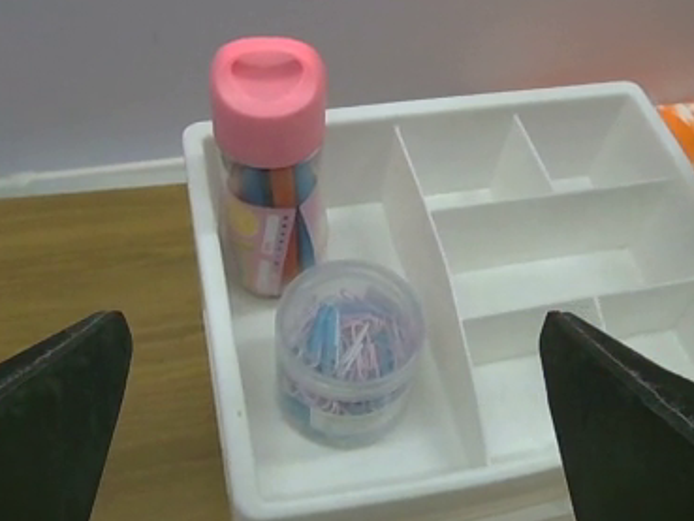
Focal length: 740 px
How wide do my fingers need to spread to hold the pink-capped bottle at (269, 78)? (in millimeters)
About 36 millimeters, judging by the image.
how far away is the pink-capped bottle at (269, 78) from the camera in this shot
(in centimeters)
It's about 25.6 centimeters away.
